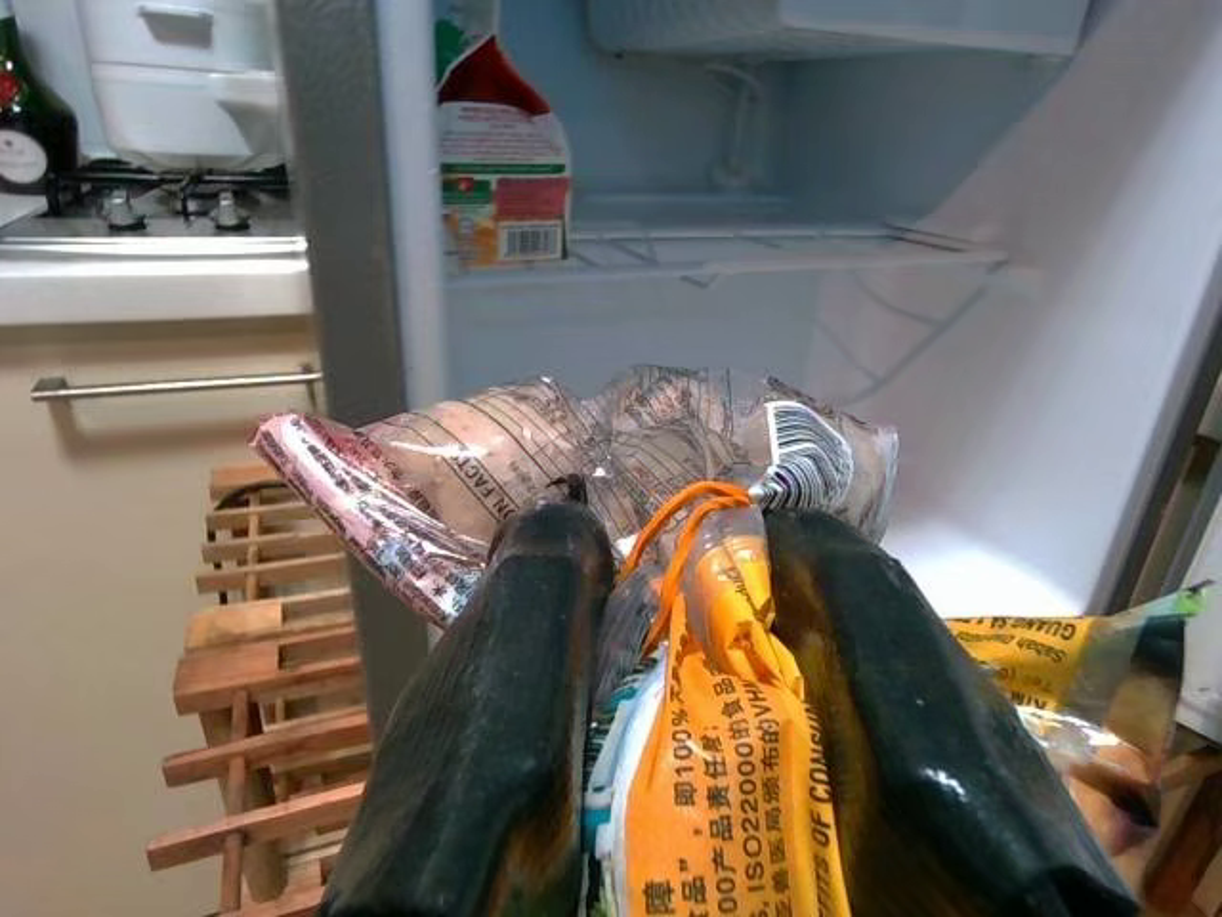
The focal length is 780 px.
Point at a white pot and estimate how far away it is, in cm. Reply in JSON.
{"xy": [176, 134], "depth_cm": 80.3}
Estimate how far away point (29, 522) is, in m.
0.610
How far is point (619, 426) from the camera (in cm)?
12.5
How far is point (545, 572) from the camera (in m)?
0.080
